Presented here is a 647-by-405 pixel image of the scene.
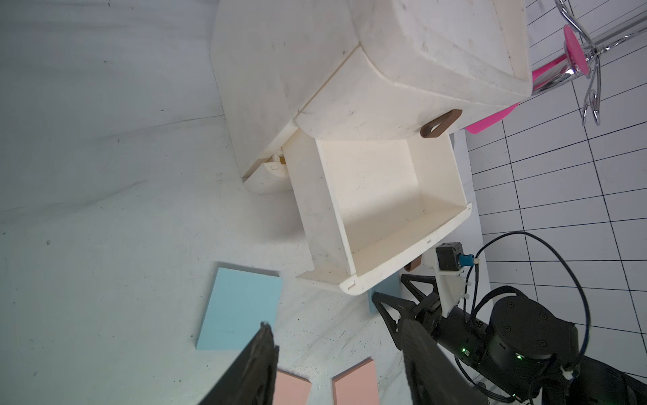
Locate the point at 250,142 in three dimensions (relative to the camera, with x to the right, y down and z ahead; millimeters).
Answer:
(-88, -60, 240)

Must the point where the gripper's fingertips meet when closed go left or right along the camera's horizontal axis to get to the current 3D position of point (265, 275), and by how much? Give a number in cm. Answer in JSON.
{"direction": "left", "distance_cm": 8.6}

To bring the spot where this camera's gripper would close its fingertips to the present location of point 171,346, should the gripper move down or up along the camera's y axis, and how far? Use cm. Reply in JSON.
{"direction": "down", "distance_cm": 8.1}

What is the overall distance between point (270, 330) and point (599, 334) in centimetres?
81.7

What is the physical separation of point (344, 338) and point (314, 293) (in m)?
0.085

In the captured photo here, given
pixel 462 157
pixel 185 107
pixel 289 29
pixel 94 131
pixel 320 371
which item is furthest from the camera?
pixel 462 157

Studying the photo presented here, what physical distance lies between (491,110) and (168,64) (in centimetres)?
37.5

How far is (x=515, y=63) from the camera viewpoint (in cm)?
25.8

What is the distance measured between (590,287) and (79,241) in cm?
92.2

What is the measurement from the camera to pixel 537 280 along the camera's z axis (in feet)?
2.033

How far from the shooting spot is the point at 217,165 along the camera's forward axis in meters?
0.278

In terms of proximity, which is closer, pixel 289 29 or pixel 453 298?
pixel 289 29

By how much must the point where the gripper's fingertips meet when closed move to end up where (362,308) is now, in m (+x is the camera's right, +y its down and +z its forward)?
(0.046, 0.112, 0.278)

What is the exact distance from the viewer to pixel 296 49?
150 millimetres

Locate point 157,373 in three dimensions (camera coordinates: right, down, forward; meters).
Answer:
(-0.167, 0.150, 0.213)

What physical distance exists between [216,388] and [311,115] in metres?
0.142

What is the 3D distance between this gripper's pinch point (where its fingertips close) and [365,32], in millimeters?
128

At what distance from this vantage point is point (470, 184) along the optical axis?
2.232ft

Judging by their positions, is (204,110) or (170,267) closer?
(170,267)

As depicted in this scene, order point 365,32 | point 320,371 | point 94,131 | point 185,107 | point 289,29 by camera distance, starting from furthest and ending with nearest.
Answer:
point 320,371 → point 185,107 → point 94,131 → point 289,29 → point 365,32

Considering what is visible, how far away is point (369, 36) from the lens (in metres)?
0.108

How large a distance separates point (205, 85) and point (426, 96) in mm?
270

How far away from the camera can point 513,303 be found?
26.2 centimetres

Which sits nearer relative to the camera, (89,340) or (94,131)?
(89,340)

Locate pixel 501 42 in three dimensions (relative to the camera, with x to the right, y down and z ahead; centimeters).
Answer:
(18.7, -16.8, 25.2)

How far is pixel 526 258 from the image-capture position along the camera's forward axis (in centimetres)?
64.3

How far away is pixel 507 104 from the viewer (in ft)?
0.821
